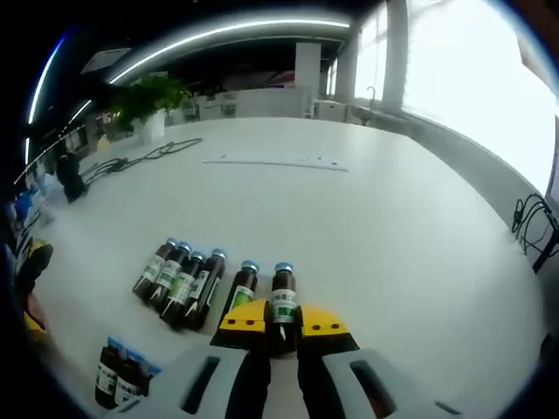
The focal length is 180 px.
| lens-to-table at column 349, row 227 distance | 20.1 centimetres |
| pixel column 299, row 324 or pixel column 250, row 195 in front | pixel column 299, row 324 |
| depth of pixel column 406, row 315 | 11.6 centimetres |
| depth to pixel column 403, row 286 | 13.9 centimetres |
| farther from lens, pixel column 329, row 138 or pixel column 320, row 311 | pixel column 329, row 138 |
| 3D distance between pixel column 406, row 315 and the table at column 349, row 227 | 11.5 centimetres |
